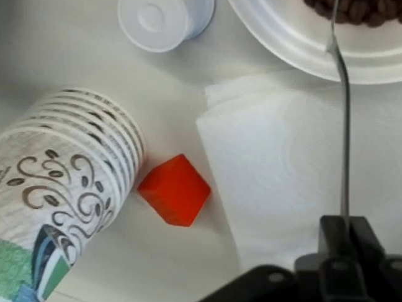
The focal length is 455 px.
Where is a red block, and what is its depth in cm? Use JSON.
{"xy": [173, 190], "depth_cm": 33.7}
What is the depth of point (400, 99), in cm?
27.3
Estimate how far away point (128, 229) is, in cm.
40.7
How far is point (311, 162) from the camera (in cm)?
32.4
